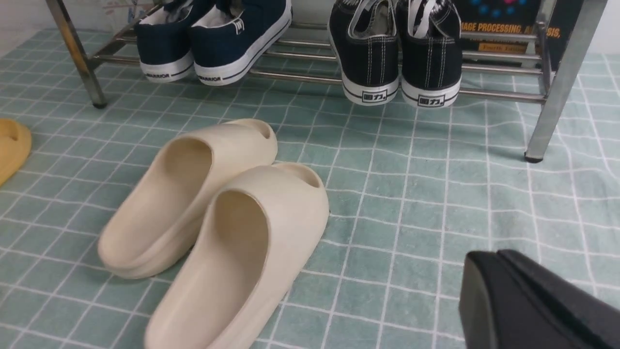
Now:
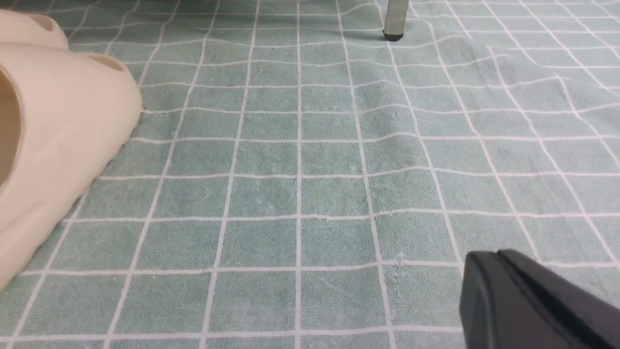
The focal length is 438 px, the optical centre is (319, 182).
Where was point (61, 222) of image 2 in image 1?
[279, 304]
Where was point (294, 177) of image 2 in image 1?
[434, 295]
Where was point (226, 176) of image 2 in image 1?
[384, 285]
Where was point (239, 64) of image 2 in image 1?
[398, 175]
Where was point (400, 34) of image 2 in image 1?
[540, 158]
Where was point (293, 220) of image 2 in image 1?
[430, 335]
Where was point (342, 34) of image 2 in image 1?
[487, 150]
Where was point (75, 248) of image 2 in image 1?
[287, 325]
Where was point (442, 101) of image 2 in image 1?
[568, 238]
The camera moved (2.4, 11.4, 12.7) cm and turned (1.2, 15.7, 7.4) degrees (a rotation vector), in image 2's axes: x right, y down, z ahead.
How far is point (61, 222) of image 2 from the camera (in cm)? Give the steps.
Match in image 1: (279, 304)
Lens distortion: small
Corrected for the turn = (279, 304) rotated by (-1.2, -15.7, -7.4) degrees = (170, 334)
Shift in y = 334 - 222 = 112 px
Pixels from centre = 334 - 182 = 152 px
Depth = (focal length × move down - pixels from centre × move ahead) / shift = (438 × 11.4 - 152 × 12.7) / 112 = (4993.2 - 1930.4) / 112 = 3062.8 / 112 = 27.3 cm
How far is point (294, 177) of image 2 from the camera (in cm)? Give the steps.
Match in image 1: (434, 295)
Lens distortion: small
Corrected for the turn = (434, 295) rotated by (-1.2, -15.7, -7.4) degrees = (326, 293)
Shift in y = 293 - 177 = 116 px
Pixels from centre = 293 - 182 = 111 px
Depth = (focal length × move down - pixels from centre × move ahead) / shift = (438 × 11.4 - 111 × 12.7) / 116 = (4993.2 - 1409.7) / 116 = 3583.5 / 116 = 30.9 cm
